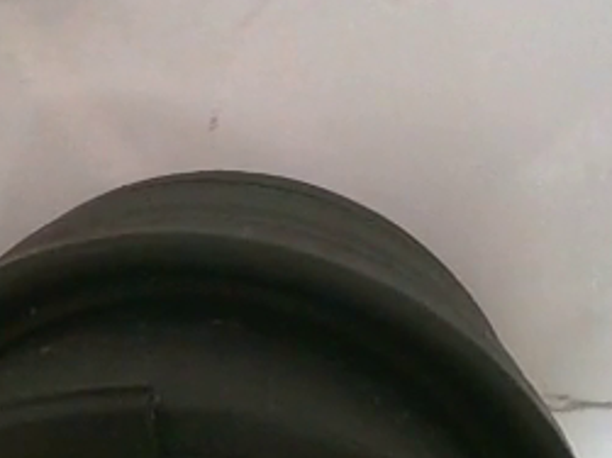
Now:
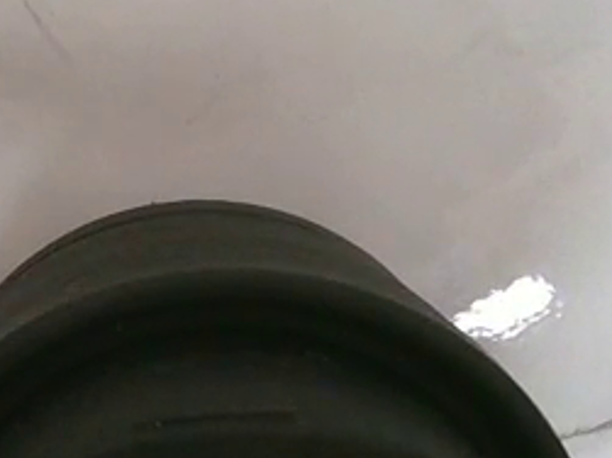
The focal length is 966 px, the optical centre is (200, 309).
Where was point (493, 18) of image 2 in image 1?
out of view
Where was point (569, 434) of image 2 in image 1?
out of view
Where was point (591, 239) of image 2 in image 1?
out of view
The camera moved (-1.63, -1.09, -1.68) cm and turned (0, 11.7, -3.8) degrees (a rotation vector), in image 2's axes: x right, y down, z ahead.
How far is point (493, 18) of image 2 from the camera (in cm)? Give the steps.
Match in image 1: out of view, so can't triangulate
Estimated depth ≈ 14.4 cm
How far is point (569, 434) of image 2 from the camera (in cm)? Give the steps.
Match in image 1: out of view, so can't triangulate
Estimated depth ≈ 16.1 cm
